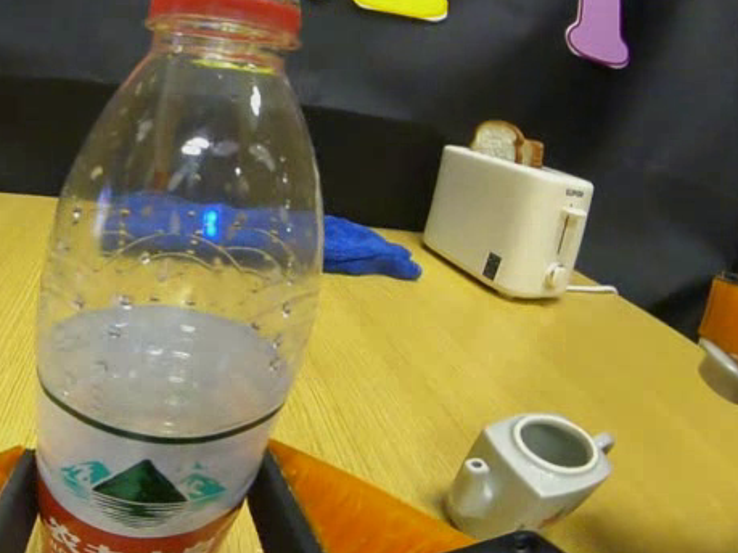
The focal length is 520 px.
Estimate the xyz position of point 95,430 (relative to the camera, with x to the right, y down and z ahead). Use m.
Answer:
(-0.051, 0.036, 0.088)

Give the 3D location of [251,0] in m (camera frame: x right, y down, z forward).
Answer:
(-0.017, -0.059, 0.083)

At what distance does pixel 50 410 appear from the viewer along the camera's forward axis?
0.091m

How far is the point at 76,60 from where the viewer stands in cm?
50.1

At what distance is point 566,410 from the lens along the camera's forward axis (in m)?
0.349

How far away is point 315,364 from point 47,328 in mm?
255

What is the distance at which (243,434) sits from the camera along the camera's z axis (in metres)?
0.103

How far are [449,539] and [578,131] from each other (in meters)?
0.844

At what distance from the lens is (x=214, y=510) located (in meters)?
0.109

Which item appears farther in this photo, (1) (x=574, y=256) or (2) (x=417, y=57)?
(2) (x=417, y=57)

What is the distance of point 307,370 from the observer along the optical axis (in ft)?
1.068

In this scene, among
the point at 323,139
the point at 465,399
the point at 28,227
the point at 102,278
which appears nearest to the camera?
the point at 102,278

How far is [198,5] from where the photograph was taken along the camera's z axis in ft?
0.264

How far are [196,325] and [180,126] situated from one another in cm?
4.1

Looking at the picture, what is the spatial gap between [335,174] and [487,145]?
0.210 meters

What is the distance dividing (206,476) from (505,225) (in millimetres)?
495

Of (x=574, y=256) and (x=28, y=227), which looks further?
(x=574, y=256)

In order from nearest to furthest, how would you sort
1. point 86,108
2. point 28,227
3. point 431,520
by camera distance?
point 431,520
point 28,227
point 86,108

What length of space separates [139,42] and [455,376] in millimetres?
545

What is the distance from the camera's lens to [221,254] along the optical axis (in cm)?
8.7

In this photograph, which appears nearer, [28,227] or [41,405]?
[41,405]

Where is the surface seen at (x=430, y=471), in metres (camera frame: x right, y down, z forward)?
(0.040, 0.112, 0.254)

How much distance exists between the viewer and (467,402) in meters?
0.332
